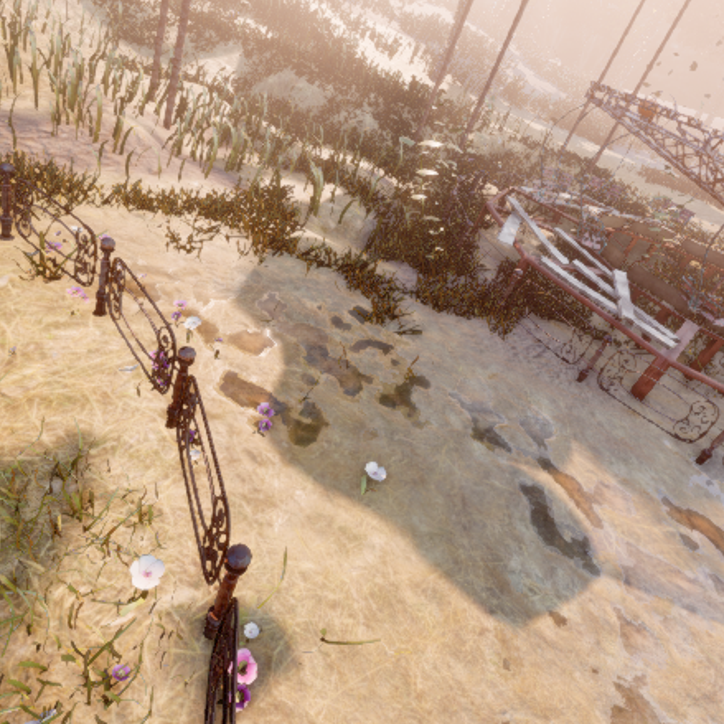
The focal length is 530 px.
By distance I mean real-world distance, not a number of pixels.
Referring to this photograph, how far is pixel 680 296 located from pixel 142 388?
942 cm

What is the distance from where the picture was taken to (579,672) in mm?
4960

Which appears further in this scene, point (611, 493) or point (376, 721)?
point (611, 493)

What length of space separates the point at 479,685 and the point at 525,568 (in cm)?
139

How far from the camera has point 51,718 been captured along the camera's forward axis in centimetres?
313

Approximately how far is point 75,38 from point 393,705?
1936 cm

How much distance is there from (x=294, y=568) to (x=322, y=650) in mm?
650

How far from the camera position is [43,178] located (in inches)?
309

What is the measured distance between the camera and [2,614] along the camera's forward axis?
12.1 feet

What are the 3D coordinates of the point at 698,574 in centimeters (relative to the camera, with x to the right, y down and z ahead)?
(378, 234, 647)

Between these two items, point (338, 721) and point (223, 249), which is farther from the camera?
point (223, 249)

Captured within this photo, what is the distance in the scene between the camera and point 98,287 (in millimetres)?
6614

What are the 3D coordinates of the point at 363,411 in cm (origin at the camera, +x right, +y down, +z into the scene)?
(1, 57, 661)

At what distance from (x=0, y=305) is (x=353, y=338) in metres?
4.45

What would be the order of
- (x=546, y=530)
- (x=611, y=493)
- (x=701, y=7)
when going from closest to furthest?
(x=546, y=530) → (x=611, y=493) → (x=701, y=7)

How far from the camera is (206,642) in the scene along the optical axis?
13.0 ft

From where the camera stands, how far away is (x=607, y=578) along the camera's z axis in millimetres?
5925

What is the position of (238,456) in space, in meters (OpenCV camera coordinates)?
(-1.24, 0.90, 5.33)

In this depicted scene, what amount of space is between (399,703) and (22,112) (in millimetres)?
11184

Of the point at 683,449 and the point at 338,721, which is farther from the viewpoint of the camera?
the point at 683,449

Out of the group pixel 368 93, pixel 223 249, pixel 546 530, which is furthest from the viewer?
pixel 368 93

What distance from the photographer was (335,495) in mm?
5425

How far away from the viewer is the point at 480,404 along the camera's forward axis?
761 cm
